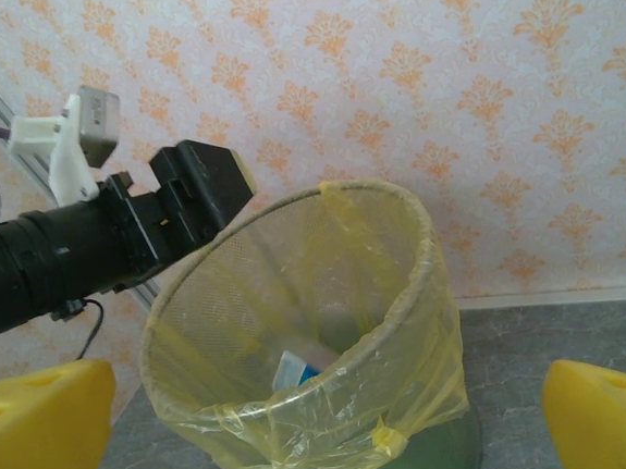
**Give me the depth of point [420, 109]. Use inches. Digits only.**
19.3

**Which would the camera see as farther away: point [615, 138] or point [350, 336]?**
point [350, 336]

**Between point [109, 37] and point [615, 138], how far is it (inches)? Digits only.**
24.7

